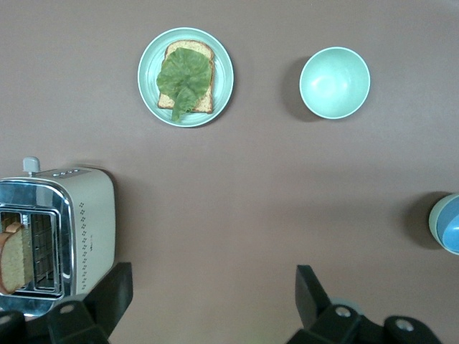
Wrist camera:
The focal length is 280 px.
Quick check: width of the green bowl located at (335, 75)?
5.3 inches.
How far from the green bowl located at (335, 75) is the blue bowl located at (443, 218)?
14.3 inches.
